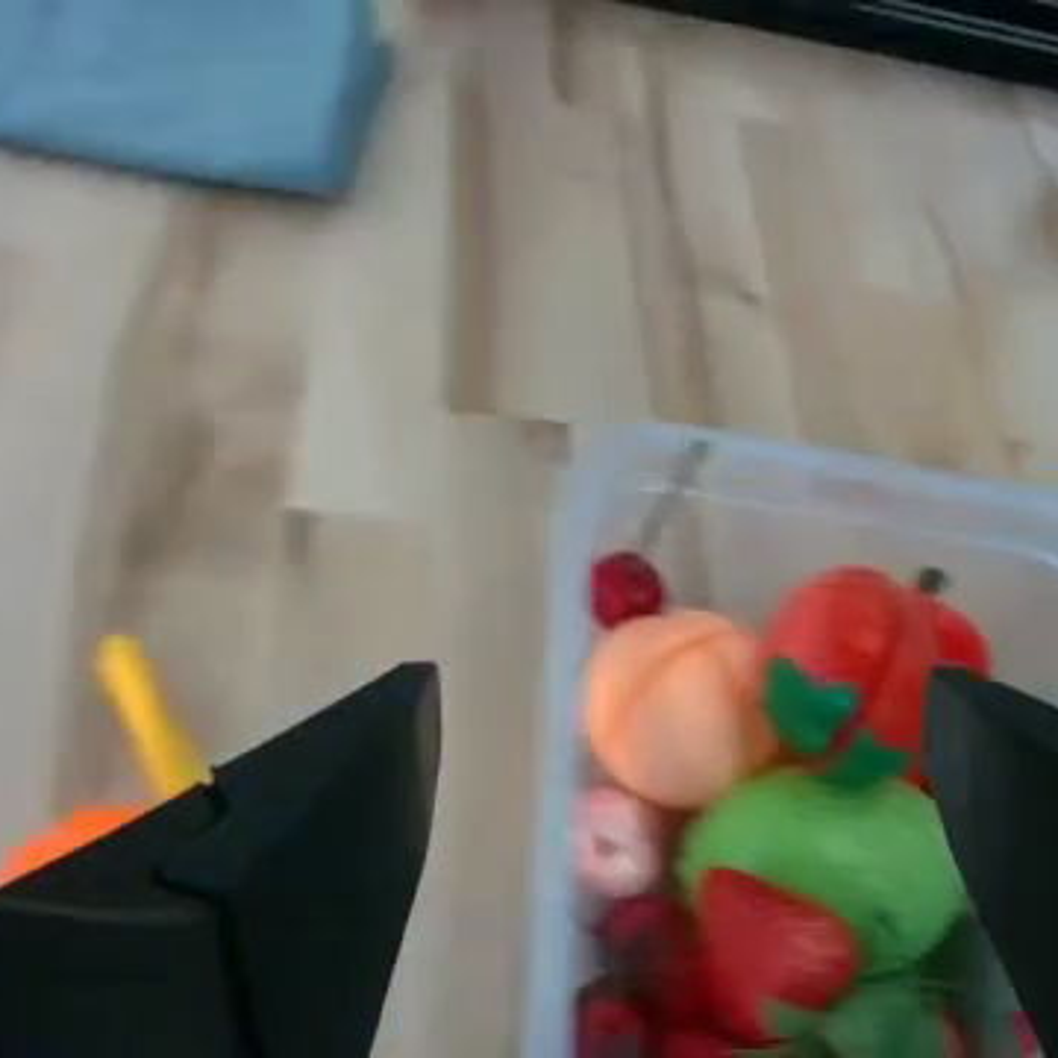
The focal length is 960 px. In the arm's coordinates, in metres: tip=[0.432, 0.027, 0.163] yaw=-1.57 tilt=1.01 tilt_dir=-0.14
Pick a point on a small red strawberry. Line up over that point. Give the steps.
Small red strawberry: at (783, 959)
Spot straight below the gripper: (514, 993)
Gap right in the image ≈ 0.050 m
Gap up in the image ≈ -0.002 m
Image right, in the arm's axes = (cos(yaw), sin(yaw)) = (cos(-1.57), sin(-1.57)) = (0.001, -1.000)
Image up, in the arm's axes = (-sin(yaw), cos(yaw)) = (1.000, 0.001)
Move = gap right · image right + gap up · image up = 0.050 · (0.001, -1.000) + (-0.002) · (1.000, 0.001) = (-0.002, -0.050) m
Target = tip + move = (0.432, 0.027) + (-0.002, -0.050) = (0.430, -0.023) m
Length of the move = √((-0.002)² + (-0.050)²) = 0.050 m
Lined up already (within 0.02 m)? 0.050 ≥ 0.02, so no
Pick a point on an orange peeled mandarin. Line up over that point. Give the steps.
Orange peeled mandarin: at (680, 733)
Spot straight below the gripper: (514, 993)
Gap right in the image ≈ 0.031 m
Gap up in the image ≈ 0.048 m
Image right, in the arm's axes = (cos(yaw), sin(yaw)) = (cos(-1.57), sin(-1.57)) = (0.001, -1.000)
Image up, in the arm's axes = (-sin(yaw), cos(yaw)) = (1.000, 0.001)
Move = gap right · image right + gap up · image up = 0.031 · (0.001, -1.000) + 0.048 · (1.000, 0.001) = (0.048, -0.031) m
Target = tip + move = (0.432, 0.027) + (0.048, -0.031) = (0.480, -0.004) m
Length of the move = √(0.048² + (-0.031)²) = 0.057 m
Lined up already (within 0.02 m)? 0.057 ≥ 0.02, so no
